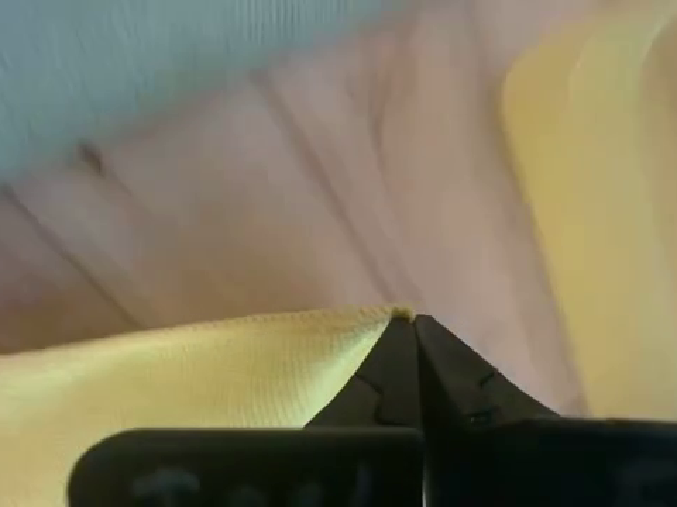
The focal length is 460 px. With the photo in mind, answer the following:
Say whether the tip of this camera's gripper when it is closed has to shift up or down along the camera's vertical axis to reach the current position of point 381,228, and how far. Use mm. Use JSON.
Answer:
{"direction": "up", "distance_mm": 29}

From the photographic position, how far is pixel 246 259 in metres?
0.165

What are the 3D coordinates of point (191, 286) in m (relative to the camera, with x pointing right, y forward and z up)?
(-0.051, 0.162, -0.012)

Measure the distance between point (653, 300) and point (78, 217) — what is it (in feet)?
0.854

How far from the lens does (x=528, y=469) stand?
4.4cm

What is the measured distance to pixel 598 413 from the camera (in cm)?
24.0

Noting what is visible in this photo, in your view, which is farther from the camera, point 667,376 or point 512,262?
point 667,376

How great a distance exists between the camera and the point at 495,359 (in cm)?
21.2

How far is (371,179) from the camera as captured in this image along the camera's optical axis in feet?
0.550

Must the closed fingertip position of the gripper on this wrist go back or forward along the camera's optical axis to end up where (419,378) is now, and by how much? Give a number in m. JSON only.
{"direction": "back", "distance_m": 0.027}

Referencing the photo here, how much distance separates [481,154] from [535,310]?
0.268ft

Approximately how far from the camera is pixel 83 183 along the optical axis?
0.141 meters

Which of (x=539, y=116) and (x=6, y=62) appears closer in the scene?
(x=6, y=62)

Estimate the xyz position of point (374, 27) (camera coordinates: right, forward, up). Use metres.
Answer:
(0.012, 0.147, 0.073)

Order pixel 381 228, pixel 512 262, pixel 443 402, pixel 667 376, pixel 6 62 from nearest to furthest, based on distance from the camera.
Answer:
pixel 443 402 < pixel 6 62 < pixel 381 228 < pixel 512 262 < pixel 667 376

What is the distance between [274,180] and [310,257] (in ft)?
0.103

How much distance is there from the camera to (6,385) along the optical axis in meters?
0.146

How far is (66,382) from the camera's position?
0.151m

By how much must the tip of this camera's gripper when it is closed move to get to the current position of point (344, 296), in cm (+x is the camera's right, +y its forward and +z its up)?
(-1.3, 7.1, 0.2)

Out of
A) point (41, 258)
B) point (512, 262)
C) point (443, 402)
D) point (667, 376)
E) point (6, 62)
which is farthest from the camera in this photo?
point (667, 376)

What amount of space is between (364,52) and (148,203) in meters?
0.086

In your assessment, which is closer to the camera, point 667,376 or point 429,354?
point 429,354

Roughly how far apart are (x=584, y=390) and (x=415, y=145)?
164 millimetres

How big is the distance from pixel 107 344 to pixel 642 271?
237 millimetres

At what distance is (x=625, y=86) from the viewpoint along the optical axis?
0.604 ft

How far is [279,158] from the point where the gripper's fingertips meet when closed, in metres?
0.078

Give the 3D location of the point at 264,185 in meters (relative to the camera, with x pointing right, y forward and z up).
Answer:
(-0.025, 0.158, 0.023)
